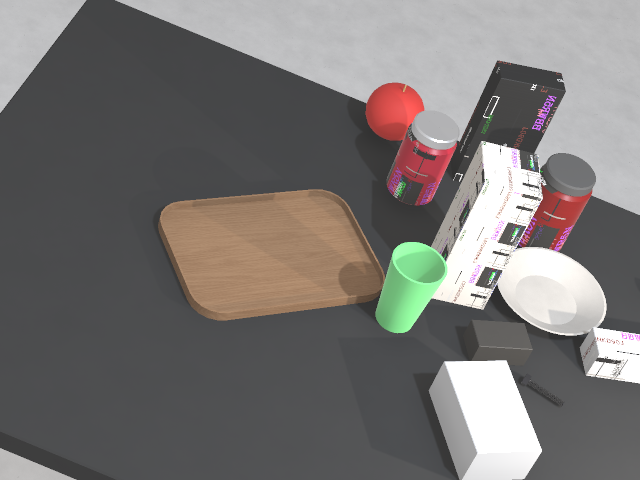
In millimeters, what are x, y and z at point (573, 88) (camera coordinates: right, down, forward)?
(609, -364, 3482)

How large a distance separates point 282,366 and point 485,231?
0.918 feet

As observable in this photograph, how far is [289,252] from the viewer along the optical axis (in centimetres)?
171.8

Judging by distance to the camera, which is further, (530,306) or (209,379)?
(530,306)

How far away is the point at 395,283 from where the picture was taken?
1.624 metres

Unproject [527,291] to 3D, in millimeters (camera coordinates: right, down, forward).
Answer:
(255, 63, 1783)

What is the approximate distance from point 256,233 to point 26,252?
27.7 centimetres

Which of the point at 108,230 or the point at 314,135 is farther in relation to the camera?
the point at 314,135

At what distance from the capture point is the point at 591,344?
171.3 centimetres

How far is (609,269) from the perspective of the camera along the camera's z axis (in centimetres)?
186.0

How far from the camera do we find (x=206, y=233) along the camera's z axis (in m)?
1.702

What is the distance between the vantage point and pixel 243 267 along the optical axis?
168.0 cm

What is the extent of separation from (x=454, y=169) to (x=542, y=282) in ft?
0.660

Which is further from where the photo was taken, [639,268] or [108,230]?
[639,268]

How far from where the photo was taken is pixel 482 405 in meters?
1.563

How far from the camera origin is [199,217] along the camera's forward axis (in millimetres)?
1717

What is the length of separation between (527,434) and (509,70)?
48.2 centimetres

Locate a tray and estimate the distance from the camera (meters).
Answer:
(269, 253), 1.708 meters
